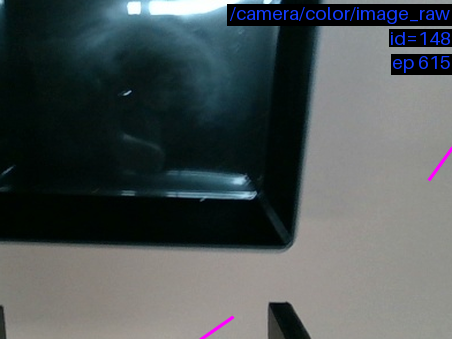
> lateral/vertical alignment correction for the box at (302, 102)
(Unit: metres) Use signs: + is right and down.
(0.130, -0.074)
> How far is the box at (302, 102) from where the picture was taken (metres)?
0.383
